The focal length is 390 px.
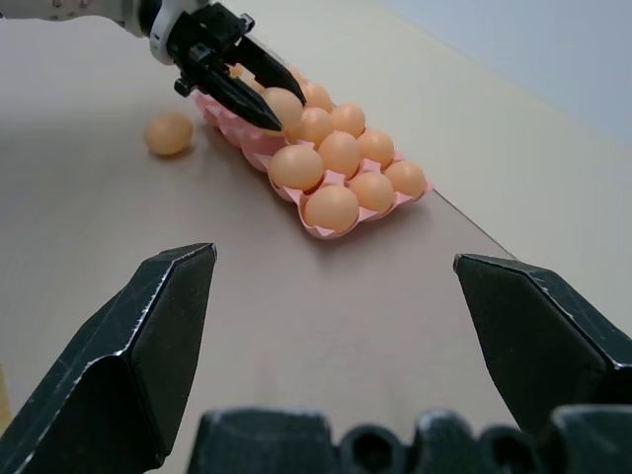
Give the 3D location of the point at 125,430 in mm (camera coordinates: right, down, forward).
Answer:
(-29, 31, 61)

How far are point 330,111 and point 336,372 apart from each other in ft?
0.918

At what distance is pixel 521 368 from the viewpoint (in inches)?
2.94

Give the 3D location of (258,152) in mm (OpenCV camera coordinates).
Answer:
(-44, -70, 328)

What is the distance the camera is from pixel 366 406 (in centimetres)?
22.1

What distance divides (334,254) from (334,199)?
0.043m

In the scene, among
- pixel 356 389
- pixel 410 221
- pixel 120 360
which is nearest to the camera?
pixel 120 360

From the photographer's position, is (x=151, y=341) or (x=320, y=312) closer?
(x=151, y=341)

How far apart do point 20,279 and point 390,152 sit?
0.305m

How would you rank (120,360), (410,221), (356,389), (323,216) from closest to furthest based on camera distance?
(120,360)
(356,389)
(323,216)
(410,221)

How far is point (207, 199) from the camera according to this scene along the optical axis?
32.3cm

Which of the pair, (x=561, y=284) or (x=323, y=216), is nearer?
(x=561, y=284)

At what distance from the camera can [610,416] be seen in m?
0.050

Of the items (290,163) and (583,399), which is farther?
(290,163)

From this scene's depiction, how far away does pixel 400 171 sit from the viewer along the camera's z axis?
1.126 feet

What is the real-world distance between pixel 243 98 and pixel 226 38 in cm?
5.1

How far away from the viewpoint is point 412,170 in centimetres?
34.2

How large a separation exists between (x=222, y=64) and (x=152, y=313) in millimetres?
289

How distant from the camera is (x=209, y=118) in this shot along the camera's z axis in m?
0.377

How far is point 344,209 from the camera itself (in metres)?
0.290

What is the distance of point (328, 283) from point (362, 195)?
7.9 cm

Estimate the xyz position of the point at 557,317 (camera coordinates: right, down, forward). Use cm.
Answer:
(4.2, 1.4, 6.5)

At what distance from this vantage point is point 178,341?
0.073 metres
